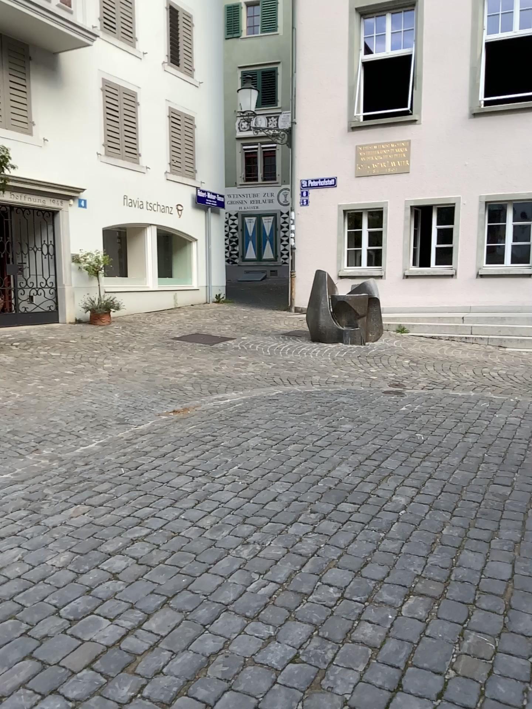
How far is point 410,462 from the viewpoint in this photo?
4172 millimetres

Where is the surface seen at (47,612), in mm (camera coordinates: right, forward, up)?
(-890, 2383, -1051)

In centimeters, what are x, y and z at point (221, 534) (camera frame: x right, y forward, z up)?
(-24, 306, -95)

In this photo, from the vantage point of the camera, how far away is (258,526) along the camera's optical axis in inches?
124

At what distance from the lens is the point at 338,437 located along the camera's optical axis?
15.6ft

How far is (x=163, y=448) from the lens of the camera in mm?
4465

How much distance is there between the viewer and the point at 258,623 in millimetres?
2297

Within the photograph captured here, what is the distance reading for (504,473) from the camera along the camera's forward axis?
3.93m

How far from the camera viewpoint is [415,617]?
92.4 inches

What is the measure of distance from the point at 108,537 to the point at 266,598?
991 mm

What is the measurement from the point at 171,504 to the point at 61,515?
0.61 meters

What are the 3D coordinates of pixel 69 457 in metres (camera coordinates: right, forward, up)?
(-1.43, 4.27, -0.76)

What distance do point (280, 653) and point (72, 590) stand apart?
0.98 metres

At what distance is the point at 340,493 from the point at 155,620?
158 centimetres

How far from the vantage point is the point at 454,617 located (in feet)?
7.72

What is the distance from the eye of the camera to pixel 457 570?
2701mm
